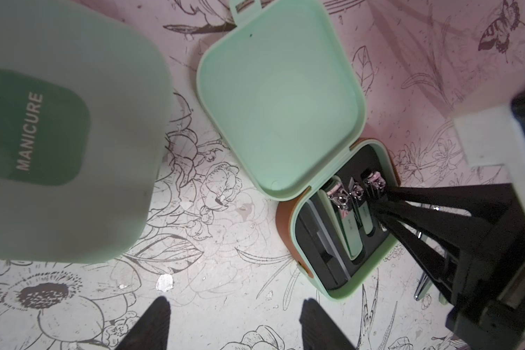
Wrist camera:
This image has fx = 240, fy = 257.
- Which way and how far, horizontally and vertically, to line the fingers up with the dark green label?
- 86 mm to the left, then 63 mm up.
- gap between jaw tips and the lid seen at (282, 100)?
- Approx. 130 mm.
- How far must the end effector move forward until its tips are level with the dark green label?
- Approx. 33 mm.
